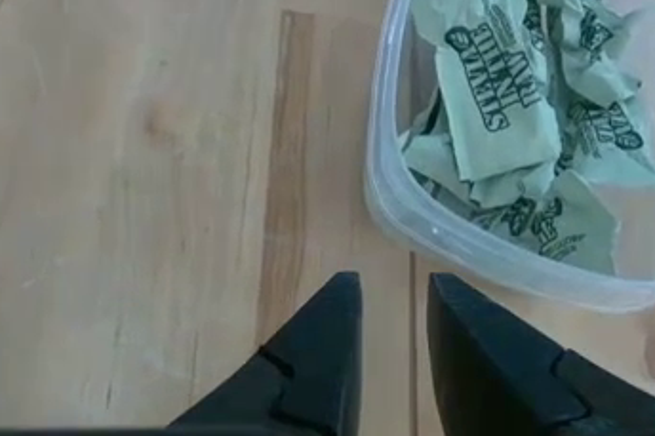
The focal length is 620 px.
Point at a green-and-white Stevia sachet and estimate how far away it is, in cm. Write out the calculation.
Location: (469, 4)
Endpoints: (439, 79), (537, 55)
Size in pixels = √((537 − 439)² + (79 − 55)²) = 101 px
Real size ≈ 2.9 cm
Depth = focal length × real size ÷ size in pixels = 620 × 2.9 ÷ 101 = 17.8 cm
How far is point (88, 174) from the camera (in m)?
0.168
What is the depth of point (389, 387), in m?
0.171
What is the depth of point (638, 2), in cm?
24.3
